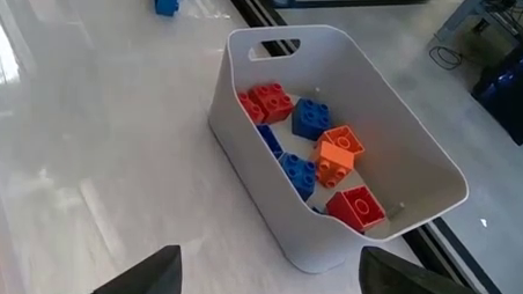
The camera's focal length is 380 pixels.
lateral correction for the white bin at pixel (338, 144) (m; count left as positive) ... -0.086
the white bin at pixel (338, 144) approach-axis distance ahead of gripper (m) ... 0.251
